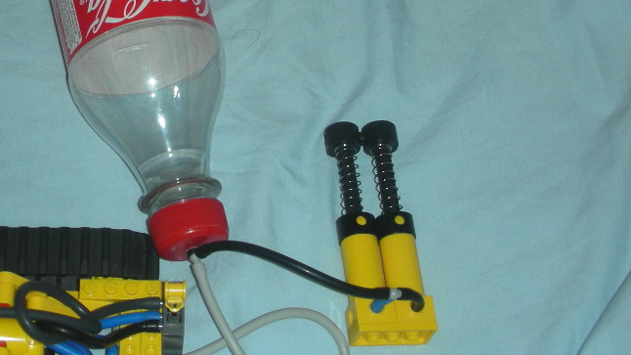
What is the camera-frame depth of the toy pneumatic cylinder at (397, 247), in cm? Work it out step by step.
Edges: (400, 211), (413, 290)
True size across the line of sight ≈ 3.3 cm
Size in pixels = √((413 - 400)² + (290 - 211)²) = 80 px
Focal length ≈ 1530 px
Depth = focal length × true size / size in pixels = 1530 × 3.3 / 80 = 63.1 cm
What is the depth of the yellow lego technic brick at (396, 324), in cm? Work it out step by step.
Edges: (345, 323), (437, 320)
True size across the line of sight ≈ 3.6 cm
Size in pixels = √((437 - 345)² + (323 - 320)²) = 92 px
Depth = focal length × true size / size in pixels = 1530 × 3.6 / 92 = 59.9 cm
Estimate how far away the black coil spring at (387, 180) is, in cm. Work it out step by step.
Edges: (379, 143), (393, 218)
True size across the line of sight ≈ 3.2 cm
Size in pixels = √((393 - 379)² + (218 - 143)²) = 76 px
Depth = focal length × true size / size in pixels = 1530 × 3.2 / 76 = 64.4 cm
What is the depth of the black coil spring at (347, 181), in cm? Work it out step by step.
Edges: (345, 148), (352, 214)
True size across the line of sight ≈ 2.7 cm
Size in pixels = √((352 - 345)² + (214 - 148)²) = 66 px
Depth = focal length × true size / size in pixels = 1530 × 2.7 / 66 = 62.6 cm
